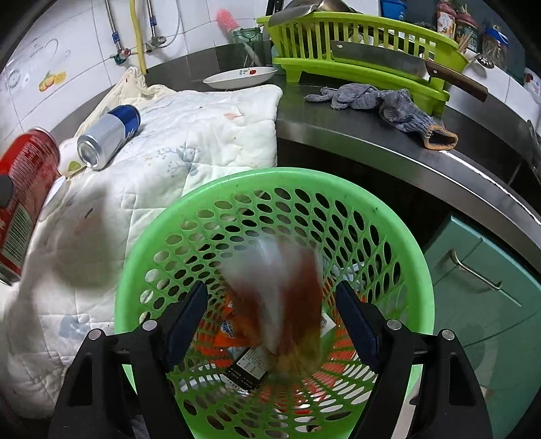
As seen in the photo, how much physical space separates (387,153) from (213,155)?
215mm

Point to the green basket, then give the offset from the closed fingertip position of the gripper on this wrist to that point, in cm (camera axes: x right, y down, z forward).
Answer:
(419, 270), offset (12.1, -0.3, 0.5)

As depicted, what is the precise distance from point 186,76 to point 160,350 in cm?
86.8

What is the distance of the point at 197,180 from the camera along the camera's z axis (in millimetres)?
251

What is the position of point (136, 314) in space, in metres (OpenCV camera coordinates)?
(-0.120, 0.077, 0.149)

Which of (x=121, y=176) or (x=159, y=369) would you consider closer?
(x=159, y=369)

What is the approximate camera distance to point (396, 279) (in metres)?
0.168

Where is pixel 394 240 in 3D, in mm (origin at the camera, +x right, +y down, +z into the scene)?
(113, 9, 164)

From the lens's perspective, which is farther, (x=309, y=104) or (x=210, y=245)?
(x=309, y=104)

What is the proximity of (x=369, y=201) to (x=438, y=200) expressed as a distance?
11.7 cm

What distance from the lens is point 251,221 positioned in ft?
0.876

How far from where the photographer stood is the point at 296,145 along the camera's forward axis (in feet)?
0.857

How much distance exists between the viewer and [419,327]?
109 mm

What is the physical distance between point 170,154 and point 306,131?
17.1 cm

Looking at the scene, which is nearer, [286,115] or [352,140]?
[352,140]

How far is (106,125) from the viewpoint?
19.7 cm

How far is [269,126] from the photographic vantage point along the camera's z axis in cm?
24.4

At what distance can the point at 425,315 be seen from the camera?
112mm
